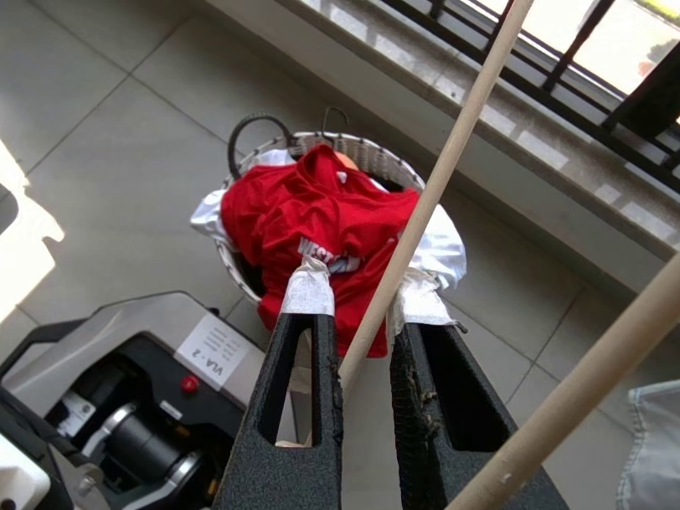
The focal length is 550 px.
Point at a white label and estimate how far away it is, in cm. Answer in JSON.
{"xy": [213, 350], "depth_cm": 93.1}
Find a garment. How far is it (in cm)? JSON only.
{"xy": [298, 214], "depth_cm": 85.2}
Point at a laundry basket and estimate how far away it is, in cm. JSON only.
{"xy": [380, 164], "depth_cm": 95.0}
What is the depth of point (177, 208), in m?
1.257
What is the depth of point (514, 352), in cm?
117.5
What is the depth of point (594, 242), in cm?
107.5
